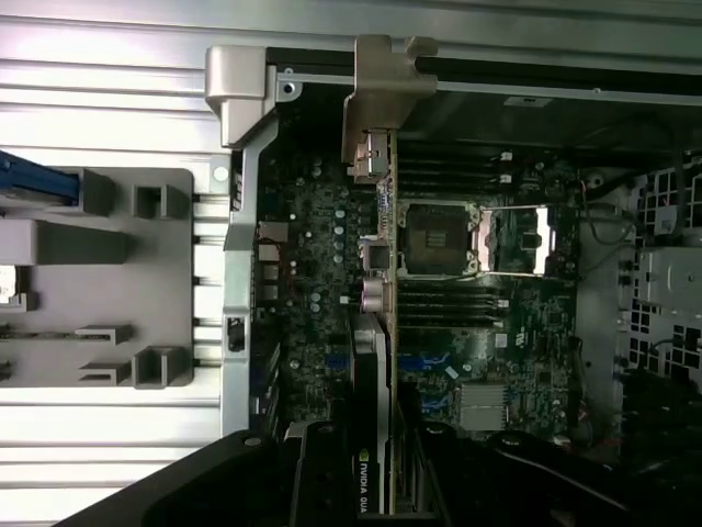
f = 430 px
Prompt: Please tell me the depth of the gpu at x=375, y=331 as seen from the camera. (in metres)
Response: approximately 0.147 metres

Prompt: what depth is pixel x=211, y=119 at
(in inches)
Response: approximately 16.3 inches

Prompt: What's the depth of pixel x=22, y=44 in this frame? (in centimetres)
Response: approximately 40.2 centimetres

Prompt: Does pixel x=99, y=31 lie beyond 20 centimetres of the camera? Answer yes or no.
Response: yes

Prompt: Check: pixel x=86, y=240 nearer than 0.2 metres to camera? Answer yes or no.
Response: no

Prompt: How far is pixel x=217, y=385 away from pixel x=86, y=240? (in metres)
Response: approximately 0.179 metres

